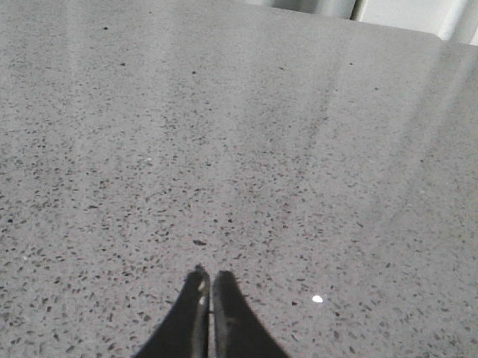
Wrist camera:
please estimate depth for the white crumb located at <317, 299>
About 17.5 cm.

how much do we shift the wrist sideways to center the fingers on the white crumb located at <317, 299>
Right: 4.5 cm.

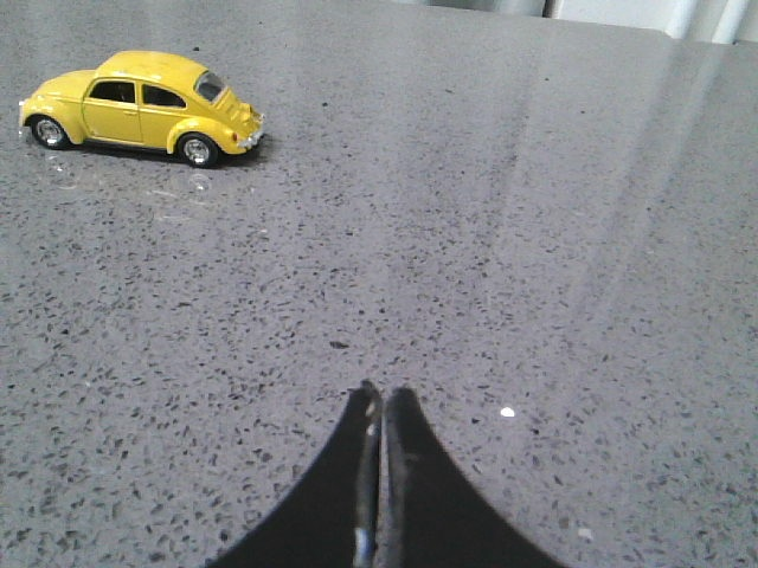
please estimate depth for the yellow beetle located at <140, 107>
About 26.3 cm.

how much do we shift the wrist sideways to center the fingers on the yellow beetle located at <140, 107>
Left: 10.7 cm.

